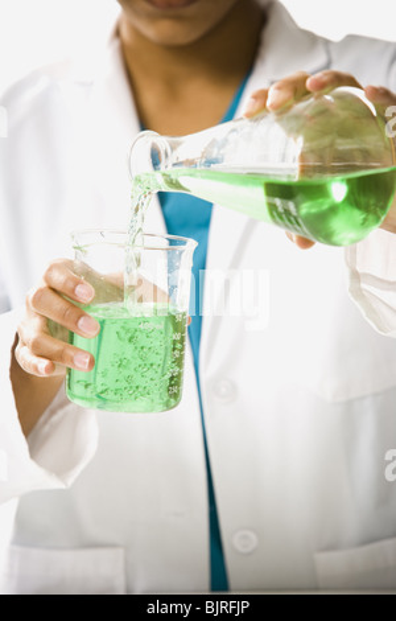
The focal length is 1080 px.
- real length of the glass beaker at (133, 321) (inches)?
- 4.3 inches
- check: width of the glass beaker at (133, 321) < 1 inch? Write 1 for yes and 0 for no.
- 0
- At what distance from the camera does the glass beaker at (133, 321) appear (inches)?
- 26.0 inches
